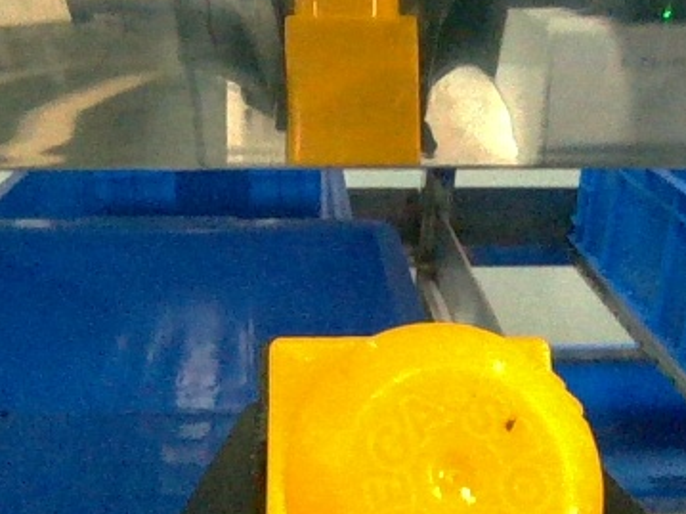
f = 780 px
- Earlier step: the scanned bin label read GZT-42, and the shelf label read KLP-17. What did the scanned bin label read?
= The scanned bin label read GZT-42.
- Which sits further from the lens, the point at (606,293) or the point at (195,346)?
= point at (606,293)
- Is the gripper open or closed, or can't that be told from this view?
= It can't be told clearly from this view.
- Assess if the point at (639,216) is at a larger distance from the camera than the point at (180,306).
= yep
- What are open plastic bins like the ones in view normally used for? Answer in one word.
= Storage
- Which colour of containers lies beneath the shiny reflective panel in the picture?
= Blue containers
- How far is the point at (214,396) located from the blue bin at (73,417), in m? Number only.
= 0.117
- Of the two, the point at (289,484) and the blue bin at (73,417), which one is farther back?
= blue bin at (73,417)
